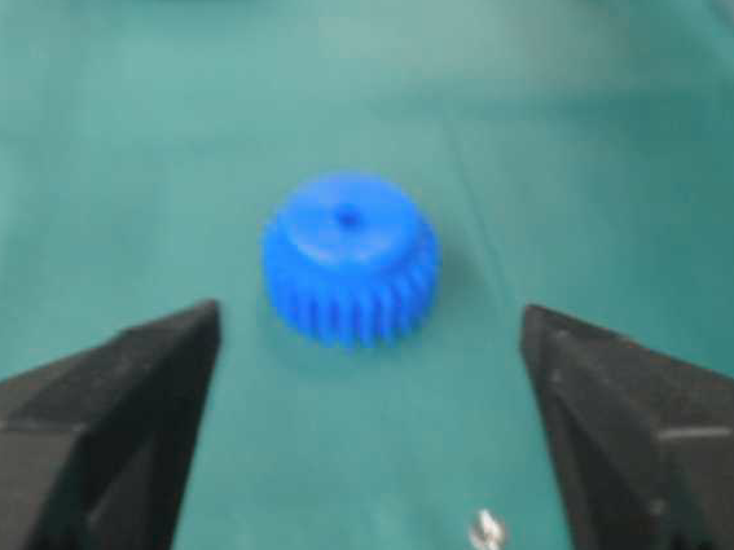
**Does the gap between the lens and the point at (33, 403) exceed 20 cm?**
No.

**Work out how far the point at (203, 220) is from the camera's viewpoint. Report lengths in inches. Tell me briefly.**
The distance from the camera to the point at (203, 220) is 17.1 in.

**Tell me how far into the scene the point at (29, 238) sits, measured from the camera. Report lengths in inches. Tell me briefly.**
Along the camera's viewing axis, the point at (29, 238) is 16.6 in out.

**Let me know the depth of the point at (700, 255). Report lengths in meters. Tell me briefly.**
In this image, the depth of the point at (700, 255) is roughly 0.417 m.

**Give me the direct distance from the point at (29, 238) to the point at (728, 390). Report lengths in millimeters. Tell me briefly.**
Straight-line distance, the point at (29, 238) to the point at (728, 390): 387 mm.

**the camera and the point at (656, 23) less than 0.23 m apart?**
No.

